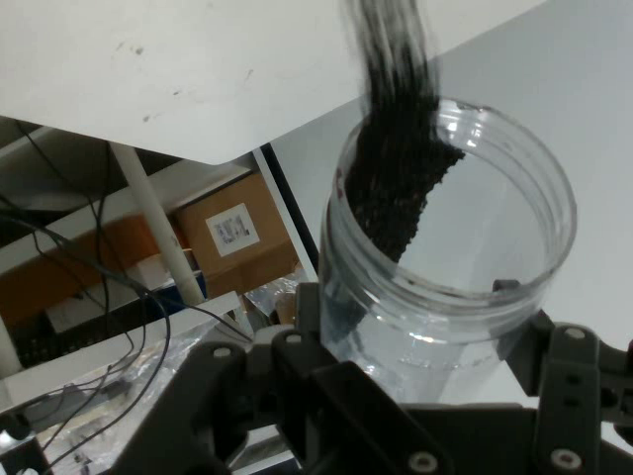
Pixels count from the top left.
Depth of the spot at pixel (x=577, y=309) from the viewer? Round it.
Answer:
~41in
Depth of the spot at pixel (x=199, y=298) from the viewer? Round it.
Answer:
~46in
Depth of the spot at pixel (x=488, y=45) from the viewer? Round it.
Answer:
~41in
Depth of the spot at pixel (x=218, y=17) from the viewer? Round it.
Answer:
~17in
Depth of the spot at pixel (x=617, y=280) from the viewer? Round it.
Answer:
~40in
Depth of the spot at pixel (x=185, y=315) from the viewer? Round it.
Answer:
~41in
